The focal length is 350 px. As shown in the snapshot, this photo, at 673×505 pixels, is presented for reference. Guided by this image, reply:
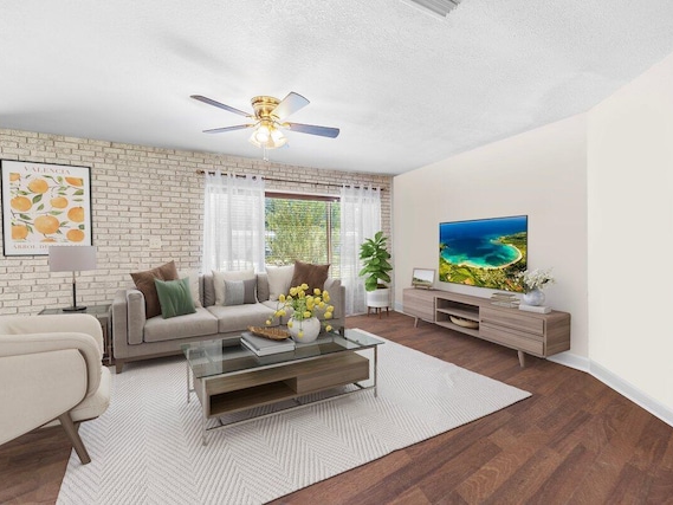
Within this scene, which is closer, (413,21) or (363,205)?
(413,21)

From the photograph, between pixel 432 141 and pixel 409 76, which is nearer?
pixel 409 76

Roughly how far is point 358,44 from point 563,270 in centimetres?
291

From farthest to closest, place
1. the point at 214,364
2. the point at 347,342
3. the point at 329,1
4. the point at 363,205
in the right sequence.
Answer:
the point at 363,205 → the point at 347,342 → the point at 214,364 → the point at 329,1

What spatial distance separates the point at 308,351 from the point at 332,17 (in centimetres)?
216

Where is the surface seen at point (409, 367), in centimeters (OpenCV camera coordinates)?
(73, 113, 338)

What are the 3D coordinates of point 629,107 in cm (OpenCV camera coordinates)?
(236, -117, 271)

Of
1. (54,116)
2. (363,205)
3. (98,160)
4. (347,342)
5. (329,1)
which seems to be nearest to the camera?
(329,1)

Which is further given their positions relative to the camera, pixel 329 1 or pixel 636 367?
pixel 636 367

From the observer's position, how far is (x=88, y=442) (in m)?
2.18

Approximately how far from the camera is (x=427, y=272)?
205 inches

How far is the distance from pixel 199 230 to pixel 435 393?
365 centimetres

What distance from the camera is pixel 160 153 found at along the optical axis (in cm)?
454

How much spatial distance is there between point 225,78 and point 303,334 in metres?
2.04

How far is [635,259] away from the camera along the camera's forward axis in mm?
2662

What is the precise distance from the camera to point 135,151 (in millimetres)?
4410

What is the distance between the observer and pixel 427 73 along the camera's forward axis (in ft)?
8.39

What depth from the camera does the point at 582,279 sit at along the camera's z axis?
129 inches

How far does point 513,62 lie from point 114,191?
4.44 meters

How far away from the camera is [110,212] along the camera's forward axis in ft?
14.1

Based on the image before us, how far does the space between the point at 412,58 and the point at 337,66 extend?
52 cm

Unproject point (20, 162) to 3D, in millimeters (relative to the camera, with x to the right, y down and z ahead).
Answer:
(-3458, -985, 3898)

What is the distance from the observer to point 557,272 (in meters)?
3.49
